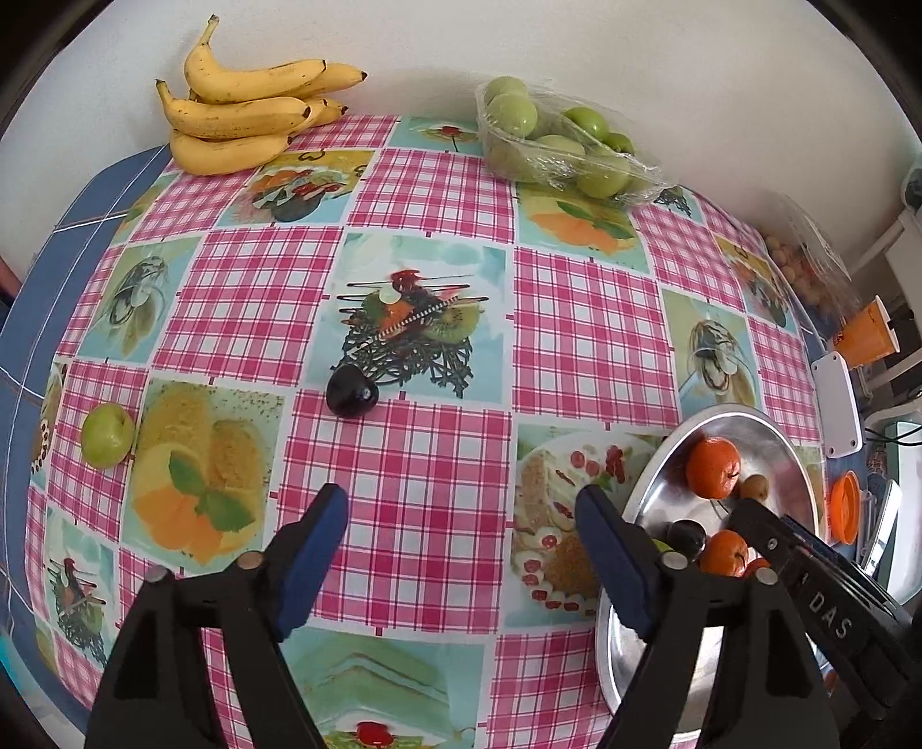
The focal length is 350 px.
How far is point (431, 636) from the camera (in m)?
0.153
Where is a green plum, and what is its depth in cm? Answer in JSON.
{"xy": [616, 142], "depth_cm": 27.3}
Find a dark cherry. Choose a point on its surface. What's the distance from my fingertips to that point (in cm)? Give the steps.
Where the fingertips would meet: at (458, 488), depth ≈ 13.1 cm
Dark cherry: at (350, 391), depth ≈ 17.2 cm
Ahead = object depth − fingertip depth = 17.2 − 13.1 = 4.1 cm
Right of the fingertips ≈ -5.4 cm
Down from the fingertips ≈ -3.7 cm
Total distance = √(ahead² + right² + down²) = √(4.1² + (-5.4)² + (-3.7)²) = 7.7 cm
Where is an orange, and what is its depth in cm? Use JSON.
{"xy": [712, 469], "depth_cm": 17.0}
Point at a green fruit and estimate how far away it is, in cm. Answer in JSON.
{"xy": [510, 113], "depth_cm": 21.6}
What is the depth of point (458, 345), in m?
0.209
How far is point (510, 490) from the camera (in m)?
0.185
